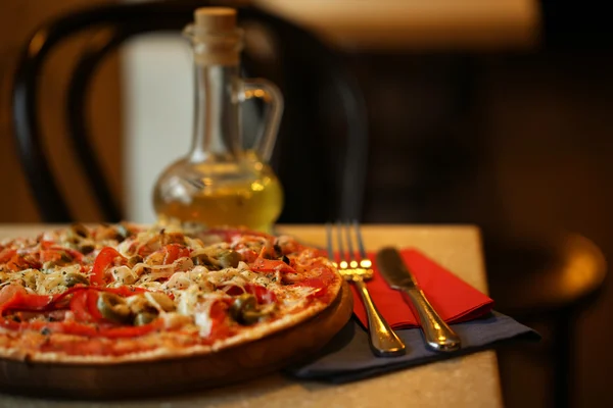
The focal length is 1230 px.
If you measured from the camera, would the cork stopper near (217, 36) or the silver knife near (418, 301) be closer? The silver knife
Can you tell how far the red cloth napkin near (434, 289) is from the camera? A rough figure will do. 79 cm
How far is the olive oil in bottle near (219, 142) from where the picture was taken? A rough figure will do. 93 cm
